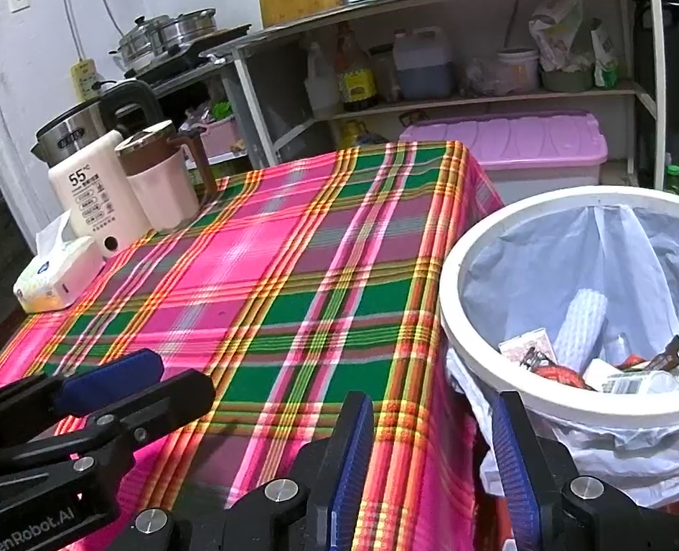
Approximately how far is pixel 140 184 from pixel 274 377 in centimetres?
38.2

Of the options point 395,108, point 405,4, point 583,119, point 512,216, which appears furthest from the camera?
point 395,108

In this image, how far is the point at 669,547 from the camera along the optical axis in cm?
5.1

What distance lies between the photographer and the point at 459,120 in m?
1.166

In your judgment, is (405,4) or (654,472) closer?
(654,472)

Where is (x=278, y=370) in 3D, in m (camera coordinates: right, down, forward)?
(-0.040, 0.061, 0.281)

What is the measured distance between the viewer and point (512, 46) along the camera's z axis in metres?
1.135

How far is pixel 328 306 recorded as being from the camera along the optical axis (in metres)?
0.321

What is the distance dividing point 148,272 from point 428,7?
112.8cm

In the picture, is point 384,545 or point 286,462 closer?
point 384,545

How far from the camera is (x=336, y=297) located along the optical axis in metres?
0.327

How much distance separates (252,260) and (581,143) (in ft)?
2.651

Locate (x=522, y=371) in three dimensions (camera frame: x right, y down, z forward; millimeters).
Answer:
(91, 48, 206)

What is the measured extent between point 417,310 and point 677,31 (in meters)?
1.167

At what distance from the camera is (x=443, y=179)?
17.18 inches

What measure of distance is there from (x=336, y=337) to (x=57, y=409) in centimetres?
18.0

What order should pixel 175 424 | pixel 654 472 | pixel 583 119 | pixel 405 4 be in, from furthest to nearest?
1. pixel 583 119
2. pixel 405 4
3. pixel 654 472
4. pixel 175 424

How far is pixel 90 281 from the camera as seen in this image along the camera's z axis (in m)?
0.534

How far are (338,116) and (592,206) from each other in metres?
1.093

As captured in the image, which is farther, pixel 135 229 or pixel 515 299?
pixel 135 229

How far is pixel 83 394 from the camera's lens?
0.569 feet

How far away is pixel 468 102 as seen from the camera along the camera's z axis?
1112mm

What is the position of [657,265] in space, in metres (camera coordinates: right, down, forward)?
(0.269, -0.012, 0.308)
